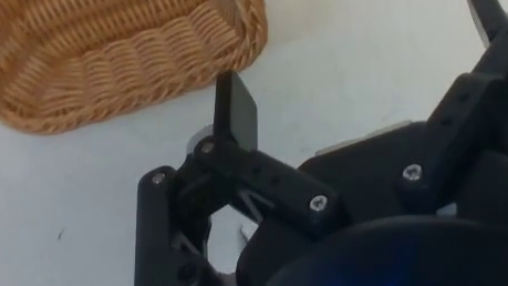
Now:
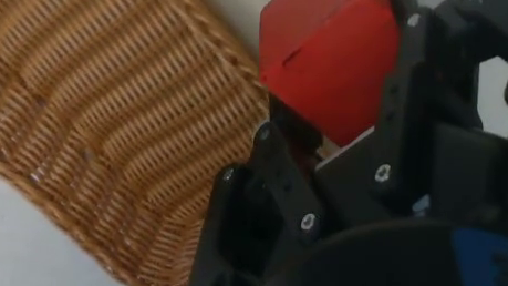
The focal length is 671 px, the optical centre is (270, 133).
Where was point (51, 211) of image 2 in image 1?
out of view
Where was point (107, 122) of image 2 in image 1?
out of view
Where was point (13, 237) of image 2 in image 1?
out of view
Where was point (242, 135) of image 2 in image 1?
out of view
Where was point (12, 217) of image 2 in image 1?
out of view
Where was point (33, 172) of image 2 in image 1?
out of view
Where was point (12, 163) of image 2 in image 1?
out of view
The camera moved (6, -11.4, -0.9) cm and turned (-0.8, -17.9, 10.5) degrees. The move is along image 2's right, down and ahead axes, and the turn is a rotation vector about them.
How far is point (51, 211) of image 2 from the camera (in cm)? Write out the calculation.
Same point in image 1: out of view, so can't triangulate
Depth ≈ 44.7 cm
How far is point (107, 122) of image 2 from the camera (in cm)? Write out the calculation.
Same point in image 1: out of view, so can't triangulate
Depth ≈ 45.8 cm
